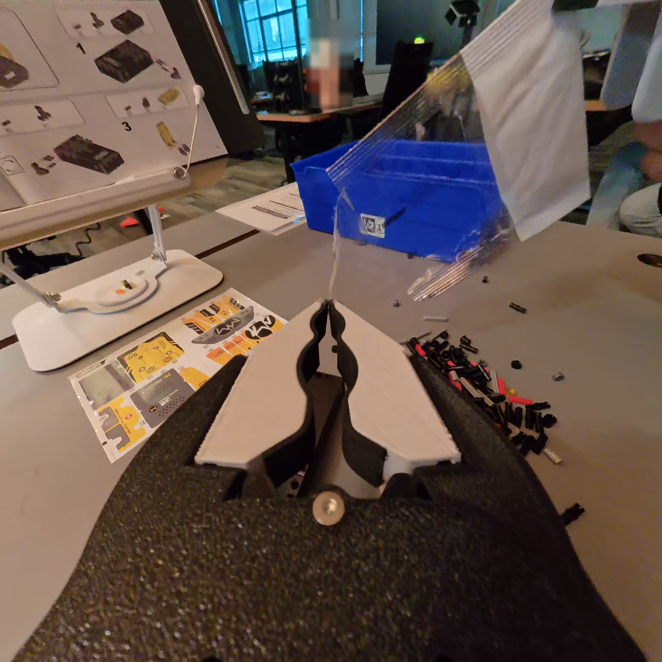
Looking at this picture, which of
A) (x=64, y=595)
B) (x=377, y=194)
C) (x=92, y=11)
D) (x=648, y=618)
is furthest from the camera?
(x=377, y=194)

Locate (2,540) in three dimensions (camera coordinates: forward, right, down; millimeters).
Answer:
(177, -210, 134)

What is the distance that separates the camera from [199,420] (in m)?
0.07

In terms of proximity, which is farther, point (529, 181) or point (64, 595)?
point (529, 181)

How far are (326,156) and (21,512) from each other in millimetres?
553

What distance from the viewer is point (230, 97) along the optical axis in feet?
1.01

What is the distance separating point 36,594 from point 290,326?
218 mm

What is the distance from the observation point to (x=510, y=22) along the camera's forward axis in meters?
0.13

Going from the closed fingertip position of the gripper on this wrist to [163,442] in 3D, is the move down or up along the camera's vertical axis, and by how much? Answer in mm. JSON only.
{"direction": "down", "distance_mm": 42}

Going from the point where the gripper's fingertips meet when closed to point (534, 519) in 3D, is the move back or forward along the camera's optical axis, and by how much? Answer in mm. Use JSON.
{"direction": "back", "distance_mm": 99}

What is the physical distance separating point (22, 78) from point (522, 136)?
1.162ft

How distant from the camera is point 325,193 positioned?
1.389 feet

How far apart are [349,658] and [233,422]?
1.94 inches

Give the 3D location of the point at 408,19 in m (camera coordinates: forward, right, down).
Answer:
(4.481, 1.249, -5.021)

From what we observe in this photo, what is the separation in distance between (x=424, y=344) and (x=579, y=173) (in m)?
0.16

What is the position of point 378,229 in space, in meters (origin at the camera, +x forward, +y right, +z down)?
(0.412, 0.070, -0.150)

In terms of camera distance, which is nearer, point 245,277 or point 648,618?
point 648,618

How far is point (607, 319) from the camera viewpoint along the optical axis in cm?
28.2

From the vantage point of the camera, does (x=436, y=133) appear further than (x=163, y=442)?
Yes

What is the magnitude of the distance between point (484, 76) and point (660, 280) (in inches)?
14.30

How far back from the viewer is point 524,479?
61mm

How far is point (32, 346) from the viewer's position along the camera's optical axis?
0.31 metres

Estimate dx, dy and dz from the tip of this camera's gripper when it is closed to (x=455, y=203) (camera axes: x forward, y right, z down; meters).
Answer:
(0.168, 0.144, -0.133)

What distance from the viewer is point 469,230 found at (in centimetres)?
33.2

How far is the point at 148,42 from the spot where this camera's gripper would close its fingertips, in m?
0.32

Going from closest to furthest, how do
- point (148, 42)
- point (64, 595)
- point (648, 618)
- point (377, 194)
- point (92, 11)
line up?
point (64, 595), point (648, 618), point (92, 11), point (148, 42), point (377, 194)

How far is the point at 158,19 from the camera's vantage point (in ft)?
0.85
